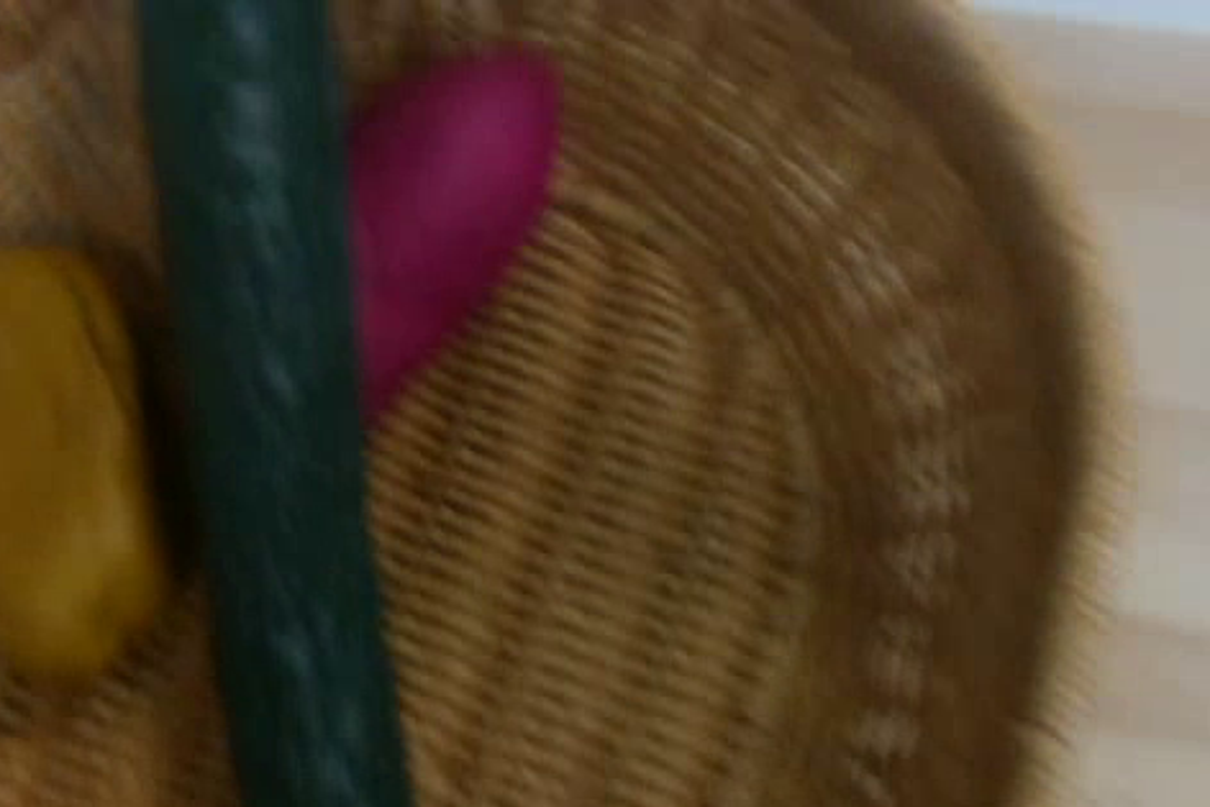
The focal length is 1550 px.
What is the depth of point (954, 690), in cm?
28.6
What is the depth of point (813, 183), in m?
0.328
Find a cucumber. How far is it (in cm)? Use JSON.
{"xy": [244, 108], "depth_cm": 27.9}
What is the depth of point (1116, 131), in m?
0.343
